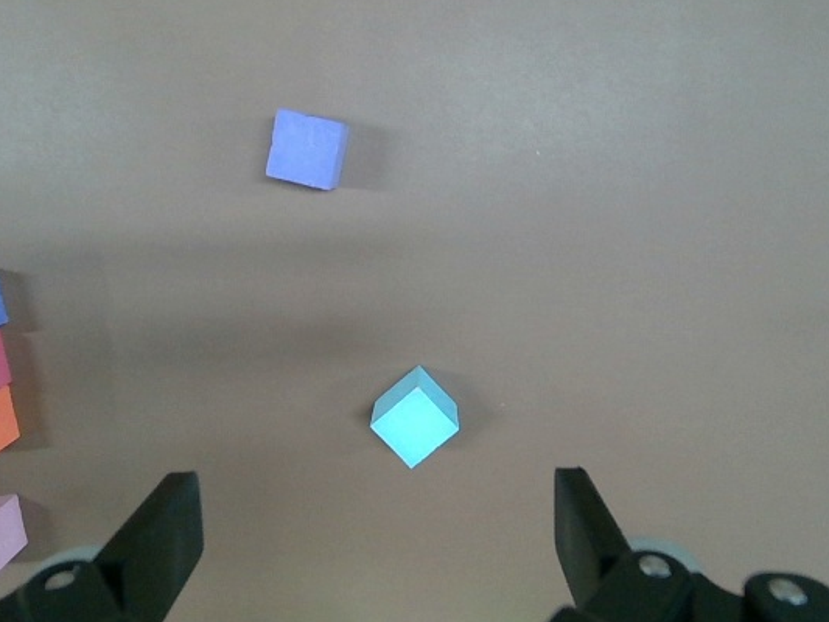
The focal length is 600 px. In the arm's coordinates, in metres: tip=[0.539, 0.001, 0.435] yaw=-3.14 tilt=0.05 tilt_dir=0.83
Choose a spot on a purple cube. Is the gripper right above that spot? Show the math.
Purple cube: pixel (308, 150)
Going straight down, the gripper lands at: (418, 248)
Error right in the image: about -0.093 m
Error up in the image: about 0.096 m
Image right, in the arm's axes = (cos(yaw), sin(yaw)) = (cos(-3.14), sin(-3.14)) = (-1.000, -0.002)
Image up, in the arm's axes = (-sin(yaw), cos(yaw)) = (0.002, -1.000)
Move = error right * image right + error up * image up = -0.093 * (-1.000, -0.002) + 0.096 * (0.002, -1.000) = (0.093, -0.096) m
Goal = tip + move = (0.539, 0.001) + (0.093, -0.096) = (0.632, -0.095) m
Distance to move = sqrt(0.093^2 + (-0.096)^2) = 0.134 m
Lined up (within 0.02 m)? 0.134 >= 0.02, so no
